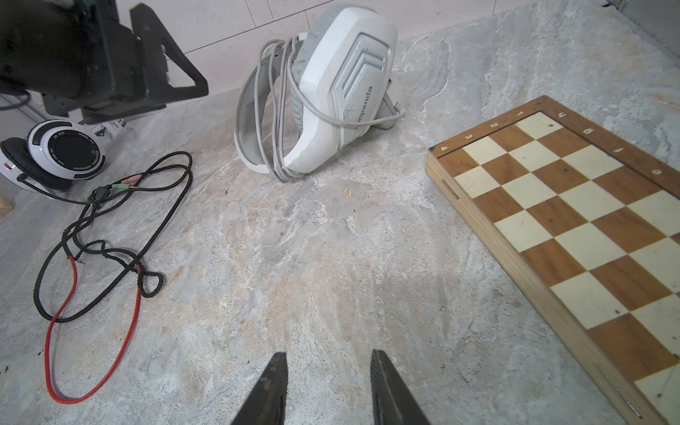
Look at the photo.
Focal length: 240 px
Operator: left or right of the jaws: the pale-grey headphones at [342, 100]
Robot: right
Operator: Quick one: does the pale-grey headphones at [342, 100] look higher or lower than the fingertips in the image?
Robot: higher
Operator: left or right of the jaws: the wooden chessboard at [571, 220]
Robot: right
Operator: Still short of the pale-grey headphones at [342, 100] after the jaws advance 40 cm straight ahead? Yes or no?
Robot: no
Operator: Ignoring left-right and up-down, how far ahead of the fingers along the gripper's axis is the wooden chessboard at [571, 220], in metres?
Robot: 0.090 m
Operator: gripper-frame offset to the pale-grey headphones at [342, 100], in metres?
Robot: right 0.016 m / up 0.088 m / forward 0.175 m
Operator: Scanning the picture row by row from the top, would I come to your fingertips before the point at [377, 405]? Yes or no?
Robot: yes
